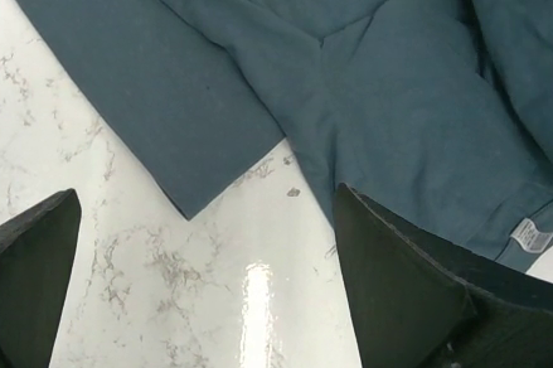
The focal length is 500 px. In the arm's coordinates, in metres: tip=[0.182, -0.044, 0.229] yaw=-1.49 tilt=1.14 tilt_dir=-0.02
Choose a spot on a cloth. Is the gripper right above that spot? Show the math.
Cloth: pixel (223, 19)
Where the gripper would land: (145, 241)
Offset right in the picture ~ 0.057 m
Offset up in the picture ~ 0.177 m
Picture right, in the arm's axes = (cos(yaw), sin(yaw)) = (cos(-1.49), sin(-1.49)) = (0.081, -0.997)
Picture up, in the arm's axes = (-sin(yaw), cos(yaw)) = (0.997, 0.081)
Move = offset right * picture right + offset up * picture up = 0.057 * (0.081, -0.997) + 0.177 * (0.997, 0.081) = (0.181, -0.042) m
New position = tip + move = (0.182, -0.044) + (0.181, -0.042) = (0.363, -0.086) m
Distance to move = sqrt(0.181**2 + (-0.042)**2) = 0.186 m
Lined up (within 0.02 m)? 0.186 >= 0.02, so no
